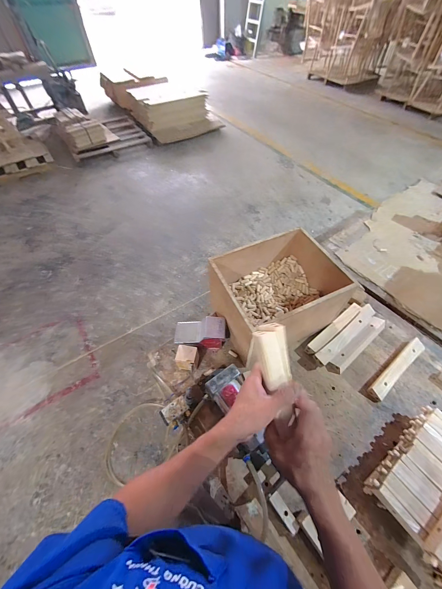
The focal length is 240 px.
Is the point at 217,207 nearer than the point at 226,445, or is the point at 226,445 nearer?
the point at 226,445

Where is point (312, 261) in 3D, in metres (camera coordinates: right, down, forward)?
(0.291, -0.104, 0.766)

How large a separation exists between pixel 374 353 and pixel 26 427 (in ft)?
5.80

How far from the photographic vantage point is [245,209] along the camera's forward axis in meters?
2.58

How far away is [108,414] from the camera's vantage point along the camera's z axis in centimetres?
137.1

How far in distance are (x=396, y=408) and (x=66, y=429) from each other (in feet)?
5.10

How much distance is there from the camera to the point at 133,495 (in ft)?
1.14

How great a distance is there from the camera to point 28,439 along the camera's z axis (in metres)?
1.32

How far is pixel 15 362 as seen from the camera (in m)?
1.59

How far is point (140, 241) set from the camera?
2335mm

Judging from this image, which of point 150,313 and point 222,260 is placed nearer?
point 222,260

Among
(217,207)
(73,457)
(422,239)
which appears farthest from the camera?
(217,207)

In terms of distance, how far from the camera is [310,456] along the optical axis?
15.12 inches

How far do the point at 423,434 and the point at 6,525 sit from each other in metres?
1.72

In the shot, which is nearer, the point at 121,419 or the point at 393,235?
the point at 393,235

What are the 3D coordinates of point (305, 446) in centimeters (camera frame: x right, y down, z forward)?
(13.5, 24.4, 38.6)

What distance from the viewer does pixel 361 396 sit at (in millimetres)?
691

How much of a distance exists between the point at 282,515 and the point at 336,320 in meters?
0.54

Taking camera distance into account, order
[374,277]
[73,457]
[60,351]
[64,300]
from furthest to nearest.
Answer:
[64,300], [60,351], [73,457], [374,277]

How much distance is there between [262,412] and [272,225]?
7.351 ft

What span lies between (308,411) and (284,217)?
2362 mm

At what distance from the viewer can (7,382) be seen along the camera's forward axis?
4.984ft

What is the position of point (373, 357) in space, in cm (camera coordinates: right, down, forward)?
(48.2, 19.9, 76.1)
